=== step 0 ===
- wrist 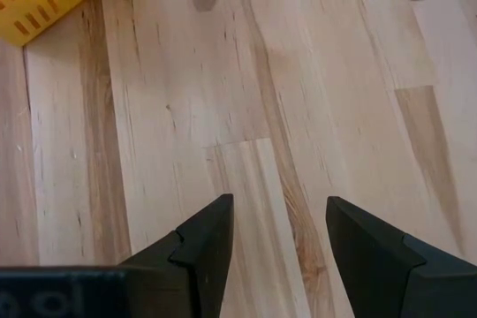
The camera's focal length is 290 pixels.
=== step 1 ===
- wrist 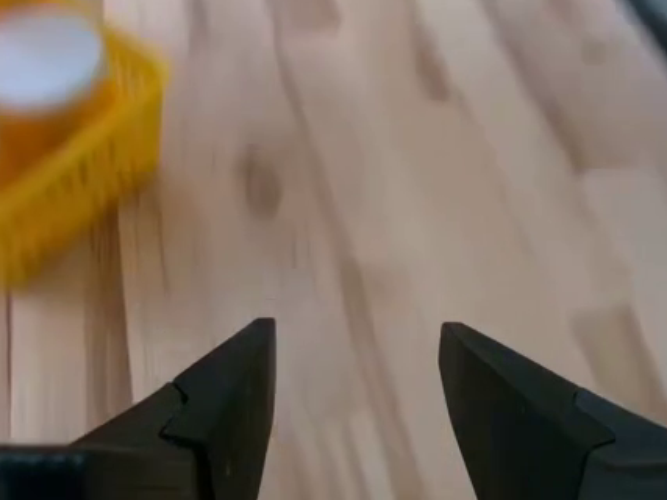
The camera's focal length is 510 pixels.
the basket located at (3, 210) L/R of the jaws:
left
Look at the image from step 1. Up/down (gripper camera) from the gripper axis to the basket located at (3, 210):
up
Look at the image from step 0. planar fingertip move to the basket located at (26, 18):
left: 5.2 inches, then up: 3.0 inches
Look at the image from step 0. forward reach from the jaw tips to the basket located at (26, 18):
2.7 inches
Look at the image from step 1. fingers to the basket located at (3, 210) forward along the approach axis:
2.4 inches
